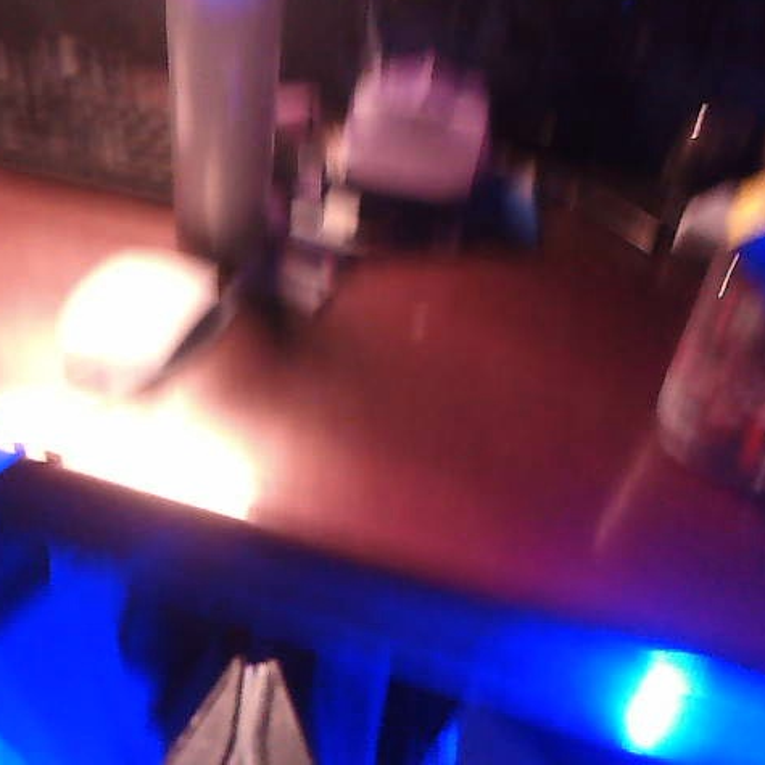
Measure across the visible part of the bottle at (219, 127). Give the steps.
Physical size: about 6.2 cm
Edge pixels: (173, 127), (272, 127)
Size in the image = 272 - 173 = 99 px
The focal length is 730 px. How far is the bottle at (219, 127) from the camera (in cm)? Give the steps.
Distance from the camera = focal length * physical size / size in the image = 730 * 6.2 / 99 = 45.7 cm
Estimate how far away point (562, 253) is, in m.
0.550
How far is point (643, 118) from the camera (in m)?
0.747
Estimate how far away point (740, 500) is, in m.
0.337
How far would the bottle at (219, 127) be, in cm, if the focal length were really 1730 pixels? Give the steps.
Distance from the camera = focal length * physical size / size in the image = 1730 * 6.2 / 99 = 108.3 cm
